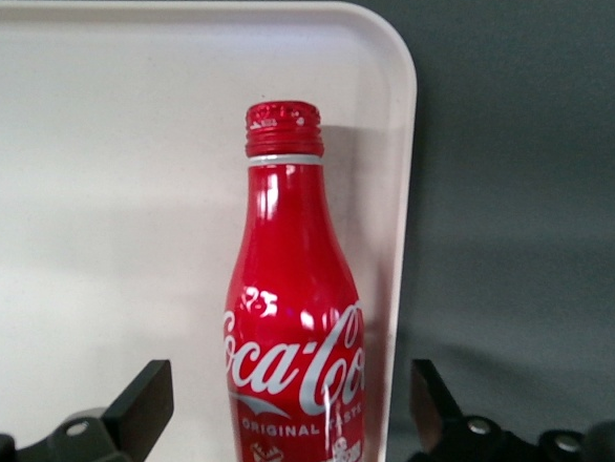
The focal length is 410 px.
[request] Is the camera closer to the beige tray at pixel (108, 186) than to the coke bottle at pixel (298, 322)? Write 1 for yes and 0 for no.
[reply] 0
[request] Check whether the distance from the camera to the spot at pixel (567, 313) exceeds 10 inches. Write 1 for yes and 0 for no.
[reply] 0
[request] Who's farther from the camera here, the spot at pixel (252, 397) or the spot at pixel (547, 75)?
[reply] the spot at pixel (547, 75)
